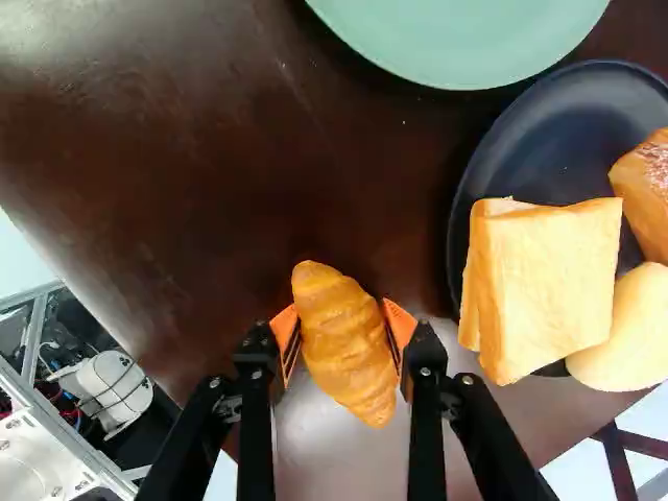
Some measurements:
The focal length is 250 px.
Grasp planning: width of the croissant @ (x=347, y=352) in cm?
Answer: 5.7
Tell me the distance between the croissant @ (x=347, y=352) and the black plate @ (x=550, y=150). (Unit: cm)
Answer: 21.5
what length is the croissant @ (x=347, y=352)
(Unit: cm)
Answer: 11.6
Is the black plate @ (x=550, y=150) nearer the camera than the green plate @ (x=442, y=44), or is it the reverse?
Answer: green plate
If I'm looking through this camera, how far away is the croissant @ (x=347, y=352) in cm?
Answer: 15.8
